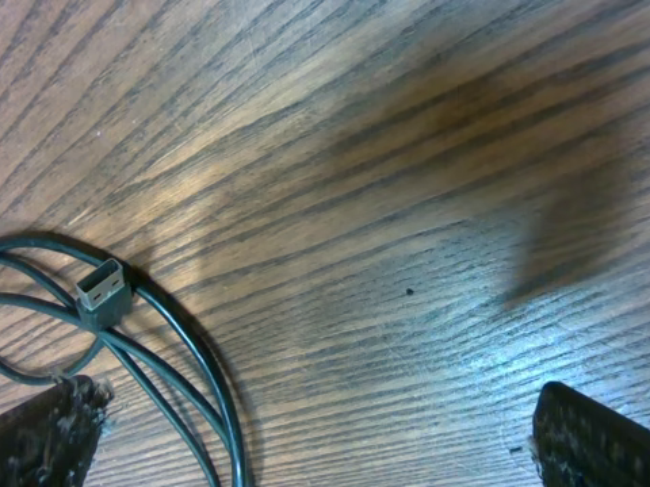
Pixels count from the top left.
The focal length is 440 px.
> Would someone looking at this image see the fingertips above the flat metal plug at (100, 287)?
no
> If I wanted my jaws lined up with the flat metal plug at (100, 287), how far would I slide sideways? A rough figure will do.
6 centimetres to the left
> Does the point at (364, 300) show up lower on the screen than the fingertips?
no
